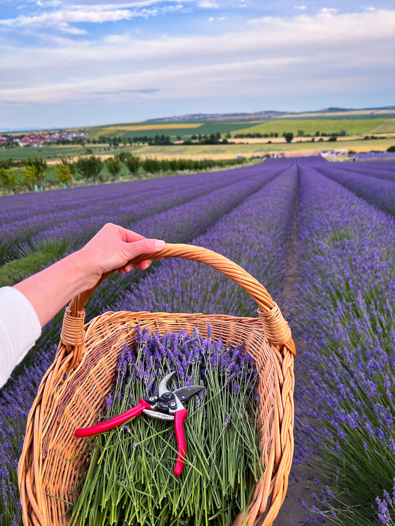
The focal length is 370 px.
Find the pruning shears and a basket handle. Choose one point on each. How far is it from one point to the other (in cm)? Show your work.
Pruning shears: pixel (158, 412), depth ≈ 54.7 cm
Basket handle: pixel (195, 254), depth ≈ 53.2 cm
Difference across the image ≈ 23.8 cm
Depth difference = 54.7 − 53.2 = 1.5 cm
Total distance = √(difference across the image² + depth difference²) = √(23.8² + 1.5²) = 23.8 cm
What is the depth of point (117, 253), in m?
0.460
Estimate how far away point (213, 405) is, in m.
0.561
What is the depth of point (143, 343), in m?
0.652
